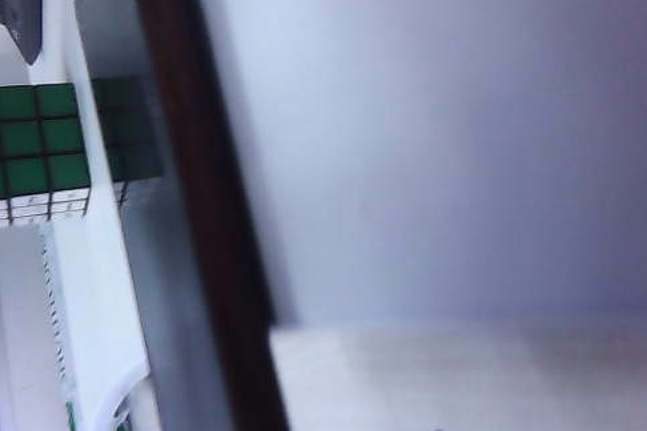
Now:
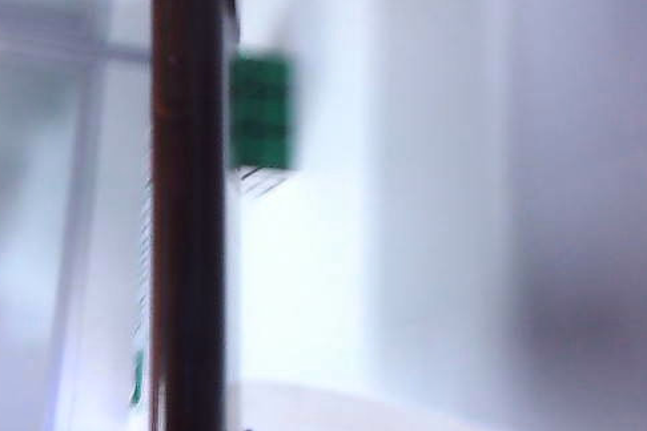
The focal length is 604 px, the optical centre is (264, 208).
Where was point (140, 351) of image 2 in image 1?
[71, 399]
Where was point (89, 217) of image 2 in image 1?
out of view
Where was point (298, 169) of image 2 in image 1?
[100, 181]
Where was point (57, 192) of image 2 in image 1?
out of view
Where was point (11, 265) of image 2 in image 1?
out of view
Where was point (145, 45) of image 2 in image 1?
hidden
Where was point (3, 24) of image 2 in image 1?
out of view
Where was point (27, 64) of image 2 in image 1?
out of view
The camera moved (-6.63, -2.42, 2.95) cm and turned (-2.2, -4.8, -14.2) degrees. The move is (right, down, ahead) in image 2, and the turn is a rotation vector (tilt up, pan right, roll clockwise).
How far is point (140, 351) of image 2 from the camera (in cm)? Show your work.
In image 1: (71, 399)
Lens distortion: small
Without the rotation = (71, 399) rotated by (2.2, 4.8, 14.2) degrees = (90, 325)
Disparity in x = 90 - 140 = -50 px
Pixels from centre = 90 - 264 = -174 px
Depth = (focal length * move right - pixels from centre * move ahead) / disparity = (604 * (-6.63) - (-174) * 2.95) / (-50) = (-4004.52 - (-513.3)) / (-50) = -3491.22 / (-50) = 69.8 cm
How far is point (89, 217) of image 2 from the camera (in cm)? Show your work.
In image 1: out of view, so can't triangulate
Depth by eye ≈ 82.6 cm
